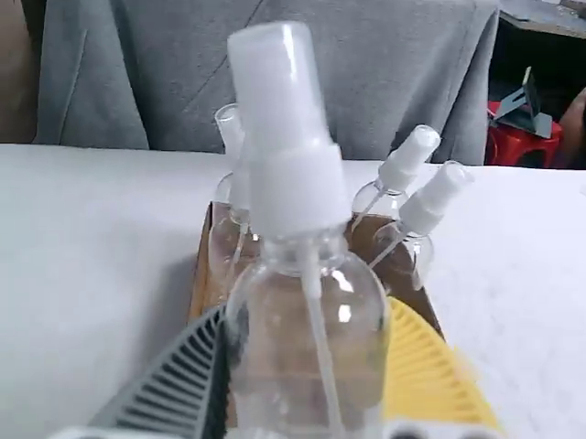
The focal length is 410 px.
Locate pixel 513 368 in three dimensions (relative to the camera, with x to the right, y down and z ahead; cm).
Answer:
(16.5, 11.2, 31.2)

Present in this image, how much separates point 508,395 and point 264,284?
0.826 ft

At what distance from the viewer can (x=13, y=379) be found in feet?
0.837

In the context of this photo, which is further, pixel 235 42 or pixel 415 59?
pixel 415 59

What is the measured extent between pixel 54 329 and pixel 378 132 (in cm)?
40.0

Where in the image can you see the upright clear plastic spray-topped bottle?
[303,334]

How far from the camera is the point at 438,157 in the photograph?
57.8 centimetres

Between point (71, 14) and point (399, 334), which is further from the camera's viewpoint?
point (71, 14)

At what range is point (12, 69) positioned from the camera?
833 mm

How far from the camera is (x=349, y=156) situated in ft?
1.753

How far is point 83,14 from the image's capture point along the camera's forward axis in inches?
14.57

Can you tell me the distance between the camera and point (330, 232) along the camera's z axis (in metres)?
0.124

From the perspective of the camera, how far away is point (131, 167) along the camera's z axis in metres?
0.441

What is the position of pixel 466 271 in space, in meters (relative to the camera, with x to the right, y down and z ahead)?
(0.162, 0.048, 0.391)

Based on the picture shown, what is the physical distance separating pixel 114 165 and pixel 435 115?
1.278 ft

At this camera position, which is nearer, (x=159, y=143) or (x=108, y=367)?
(x=108, y=367)

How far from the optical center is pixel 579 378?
0.314 meters

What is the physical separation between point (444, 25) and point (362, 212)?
0.915ft
